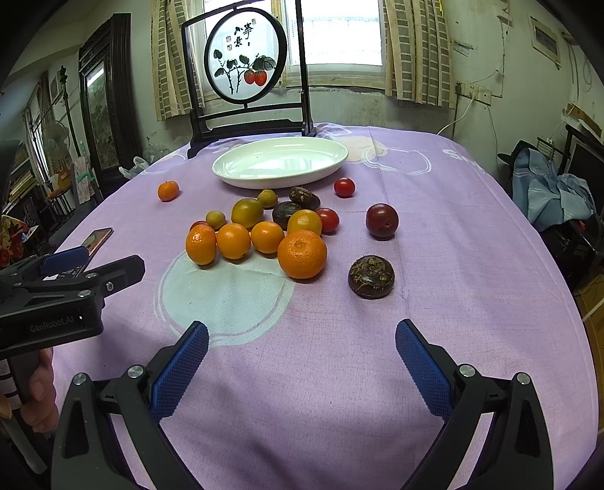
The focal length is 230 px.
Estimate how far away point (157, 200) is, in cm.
38.5
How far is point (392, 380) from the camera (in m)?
0.139
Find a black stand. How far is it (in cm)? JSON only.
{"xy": [244, 60], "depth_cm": 42.7}
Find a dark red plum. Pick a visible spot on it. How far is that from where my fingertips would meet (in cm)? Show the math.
Where the fingertips would meet: at (305, 320), depth ~ 12.9 cm
Dark red plum: at (382, 221), depth ~ 24.0 cm
Ahead = object depth - fingertip depth = 24.0 - 12.9 = 11.1 cm
Right of the fingertips ~ 8.5 cm
Down from the fingertips ~ -7.5 cm
Straight-line distance = sqrt(ahead**2 + right**2 + down**2) = sqrt(11.1**2 + 8.5**2 + (-7.5)**2) = 15.9 cm
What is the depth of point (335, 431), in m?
0.118
